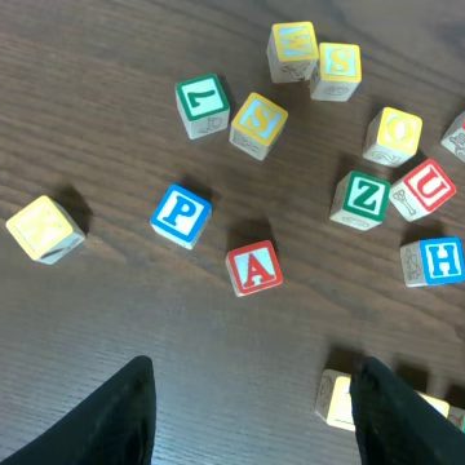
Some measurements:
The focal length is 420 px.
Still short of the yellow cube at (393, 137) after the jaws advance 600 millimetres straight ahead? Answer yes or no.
no
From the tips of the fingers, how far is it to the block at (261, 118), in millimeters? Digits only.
221
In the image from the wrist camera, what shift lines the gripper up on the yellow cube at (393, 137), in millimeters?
100 to the right, then 3 up
